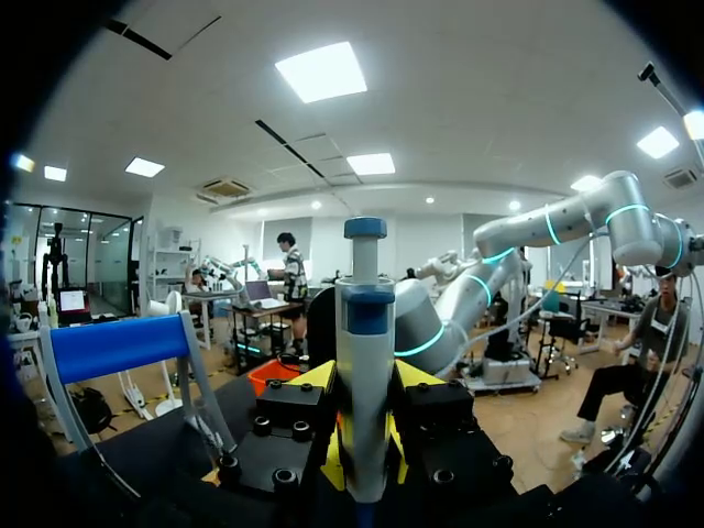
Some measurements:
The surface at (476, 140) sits 2.15 m from the camera.
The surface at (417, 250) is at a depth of 5.13 m.
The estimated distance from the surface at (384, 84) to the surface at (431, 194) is 2.68 m.
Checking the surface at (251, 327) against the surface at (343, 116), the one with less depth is the surface at (343, 116).
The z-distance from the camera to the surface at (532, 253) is 4.63 m.
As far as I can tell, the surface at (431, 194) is 3.90 m from the camera.
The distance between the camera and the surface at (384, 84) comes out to 1.43 m.
